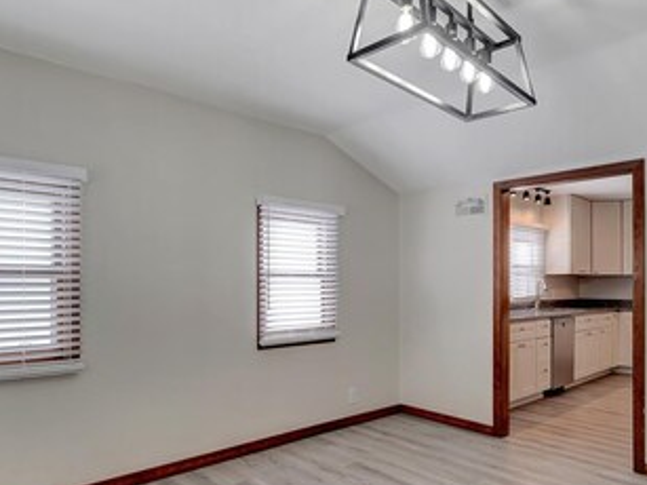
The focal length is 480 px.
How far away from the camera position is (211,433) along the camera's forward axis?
3.24m

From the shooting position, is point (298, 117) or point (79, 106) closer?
point (79, 106)

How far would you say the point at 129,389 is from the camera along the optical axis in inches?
110

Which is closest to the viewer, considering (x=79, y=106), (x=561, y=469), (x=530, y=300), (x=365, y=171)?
(x=79, y=106)

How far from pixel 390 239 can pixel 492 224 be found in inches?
36.2

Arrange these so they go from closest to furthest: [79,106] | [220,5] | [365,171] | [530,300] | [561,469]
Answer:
1. [220,5]
2. [79,106]
3. [561,469]
4. [365,171]
5. [530,300]

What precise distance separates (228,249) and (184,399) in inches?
43.6

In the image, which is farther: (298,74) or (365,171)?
(365,171)

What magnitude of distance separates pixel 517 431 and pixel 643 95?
108 inches

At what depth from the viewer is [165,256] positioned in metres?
3.07

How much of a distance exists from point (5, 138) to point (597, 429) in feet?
16.7

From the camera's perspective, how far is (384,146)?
4.39 m

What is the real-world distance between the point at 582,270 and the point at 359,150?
3910 millimetres

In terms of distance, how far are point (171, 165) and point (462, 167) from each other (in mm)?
2466

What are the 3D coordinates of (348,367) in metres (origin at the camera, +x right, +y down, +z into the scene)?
(0.17, 1.15, 4.35)

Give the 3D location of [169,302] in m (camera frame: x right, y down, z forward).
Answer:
(-1.05, 0.41, 3.06)

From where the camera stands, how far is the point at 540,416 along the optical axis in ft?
16.4

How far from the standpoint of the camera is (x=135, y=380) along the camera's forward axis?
9.31 feet

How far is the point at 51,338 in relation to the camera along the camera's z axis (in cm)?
248

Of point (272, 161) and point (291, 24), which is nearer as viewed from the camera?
point (291, 24)

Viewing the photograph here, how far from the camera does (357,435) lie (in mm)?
4073

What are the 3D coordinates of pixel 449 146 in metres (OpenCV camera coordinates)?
(0.93, -0.73, 4.22)

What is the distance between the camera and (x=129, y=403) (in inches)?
110
